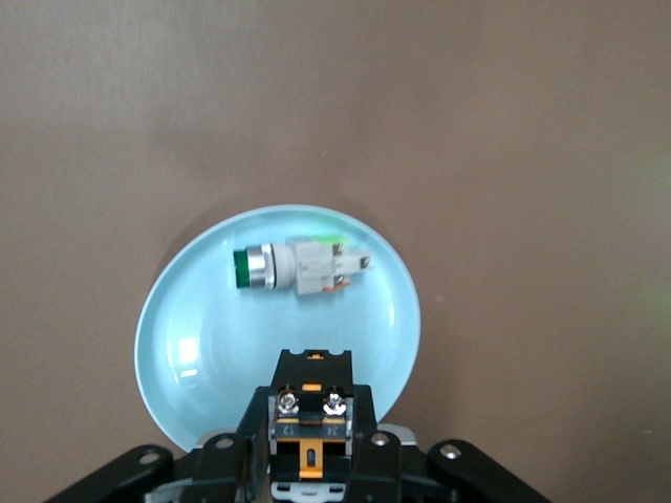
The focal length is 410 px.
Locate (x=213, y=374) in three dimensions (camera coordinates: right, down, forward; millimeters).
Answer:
(-82, 77, 263)

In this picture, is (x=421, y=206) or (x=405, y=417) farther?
(x=405, y=417)

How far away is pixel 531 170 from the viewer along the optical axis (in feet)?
1.021

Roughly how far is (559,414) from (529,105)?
0.280 metres

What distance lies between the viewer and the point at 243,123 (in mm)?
242

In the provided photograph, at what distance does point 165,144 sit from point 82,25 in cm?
6.8

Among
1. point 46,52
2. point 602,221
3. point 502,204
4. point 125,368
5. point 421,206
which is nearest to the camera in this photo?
point 46,52

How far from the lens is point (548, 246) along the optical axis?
332mm

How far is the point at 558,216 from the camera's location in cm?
32.9

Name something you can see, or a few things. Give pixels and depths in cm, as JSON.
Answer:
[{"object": "orange switch", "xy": [310, 420], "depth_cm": 14.0}, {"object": "blue plate", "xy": [188, 355], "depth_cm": 25.5}]

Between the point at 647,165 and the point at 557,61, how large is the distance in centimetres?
13.2

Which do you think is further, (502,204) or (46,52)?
(502,204)

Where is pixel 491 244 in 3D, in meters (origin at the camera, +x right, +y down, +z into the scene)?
(0.118, -0.009, 0.314)

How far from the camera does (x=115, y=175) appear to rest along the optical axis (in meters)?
0.227

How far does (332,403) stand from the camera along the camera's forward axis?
0.142m

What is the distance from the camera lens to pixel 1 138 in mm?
208

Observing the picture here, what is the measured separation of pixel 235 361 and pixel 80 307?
9.7cm

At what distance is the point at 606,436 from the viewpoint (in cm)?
40.6
